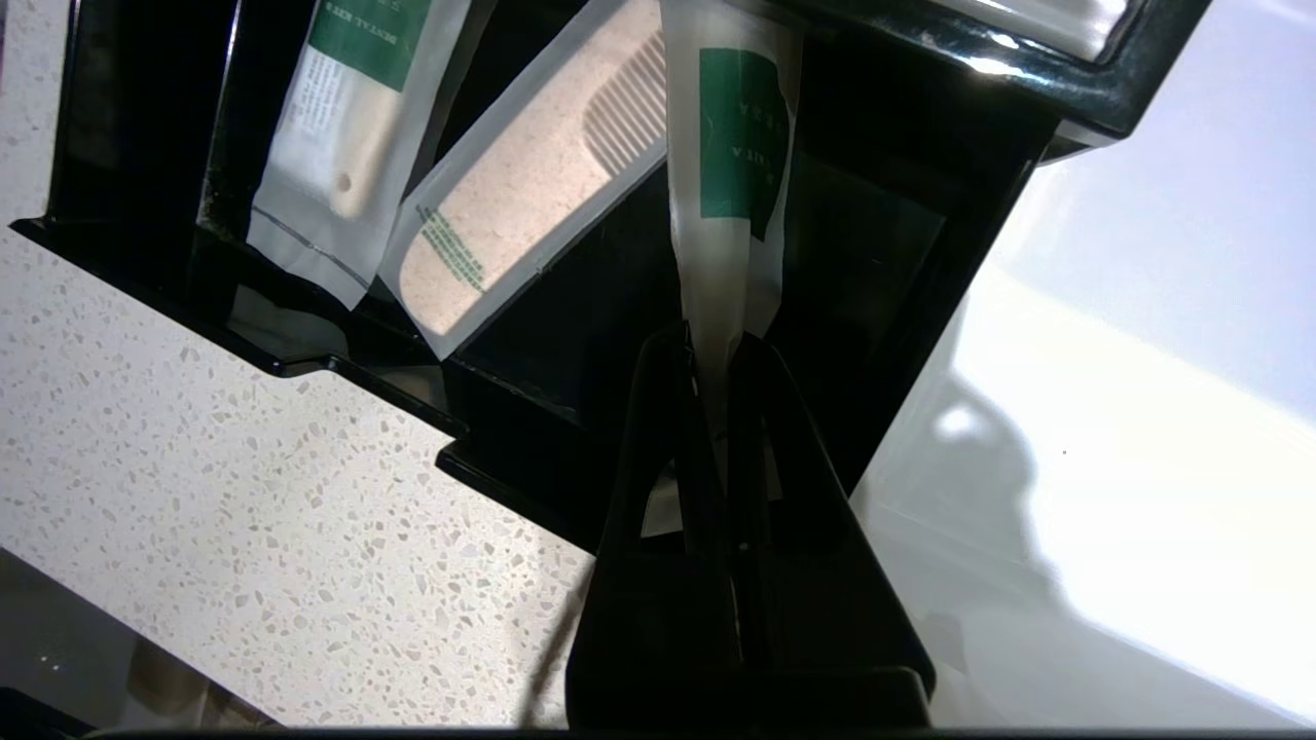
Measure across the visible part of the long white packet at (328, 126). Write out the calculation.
Physical span ≈ 3.7 cm
Edges: (282, 110), (415, 156)
Span in pixels = √((415 − 282)² + (156 − 110)²) = 141 px
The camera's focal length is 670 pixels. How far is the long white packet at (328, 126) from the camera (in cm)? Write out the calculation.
Distance = focal length × physical span / span in pixels = 670 × 3.7 / 141 = 17.6 cm
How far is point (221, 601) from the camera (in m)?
0.252
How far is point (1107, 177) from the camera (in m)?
0.164
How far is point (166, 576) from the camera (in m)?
0.257
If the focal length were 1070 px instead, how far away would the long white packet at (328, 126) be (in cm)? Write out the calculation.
Distance = focal length × physical span / span in pixels = 1070 × 3.7 / 141 = 28.1 cm
